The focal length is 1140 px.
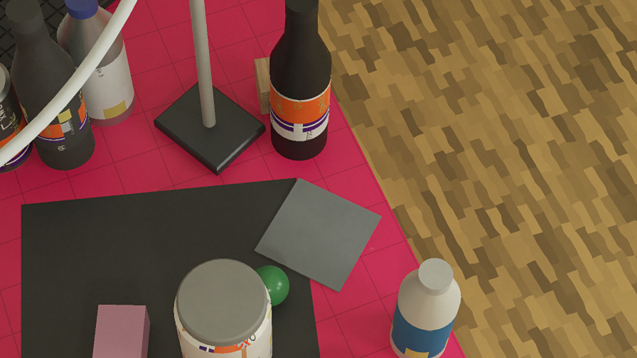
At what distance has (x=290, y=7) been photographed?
1005 mm

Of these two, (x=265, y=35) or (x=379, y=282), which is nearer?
(x=379, y=282)

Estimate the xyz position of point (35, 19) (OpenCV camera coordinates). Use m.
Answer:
(-0.247, -0.139, 0.994)

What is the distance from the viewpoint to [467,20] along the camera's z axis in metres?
2.071

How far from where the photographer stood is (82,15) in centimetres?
107.1

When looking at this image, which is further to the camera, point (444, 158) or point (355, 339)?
point (444, 158)

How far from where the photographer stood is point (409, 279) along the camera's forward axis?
3.300ft

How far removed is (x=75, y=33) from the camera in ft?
3.577

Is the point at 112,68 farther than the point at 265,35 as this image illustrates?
No

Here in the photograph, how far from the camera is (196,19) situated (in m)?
1.036

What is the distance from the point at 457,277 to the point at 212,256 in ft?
2.485

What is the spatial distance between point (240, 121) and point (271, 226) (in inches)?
4.90

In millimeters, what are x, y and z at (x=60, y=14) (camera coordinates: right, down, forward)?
(-286, -182, 1261)

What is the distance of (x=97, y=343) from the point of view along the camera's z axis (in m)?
1.045

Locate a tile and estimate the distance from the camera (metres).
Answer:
(318, 234), 1.150 metres

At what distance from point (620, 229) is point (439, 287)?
98.1 centimetres

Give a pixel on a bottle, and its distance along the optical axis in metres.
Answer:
(42,83), 1.054 metres

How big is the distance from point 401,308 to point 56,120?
380 mm

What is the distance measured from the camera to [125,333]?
3.448ft
